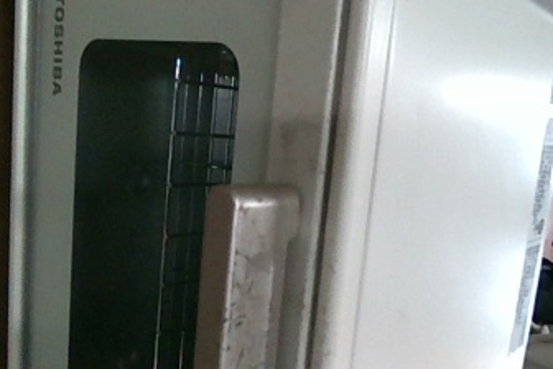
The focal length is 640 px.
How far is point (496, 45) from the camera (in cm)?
24.2
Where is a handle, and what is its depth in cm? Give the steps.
Position in the image: (242, 326)
Opposite edges: (197, 341), (276, 348)
Apparent size = √((276 - 197)² + (348 - 341)²) = 79 px
True size ≈ 2.4 cm
Distance = focal length × true size / apparent size = 640 × 2.4 / 79 = 19.4 cm
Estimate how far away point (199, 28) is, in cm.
21.1
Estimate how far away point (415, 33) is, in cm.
19.1
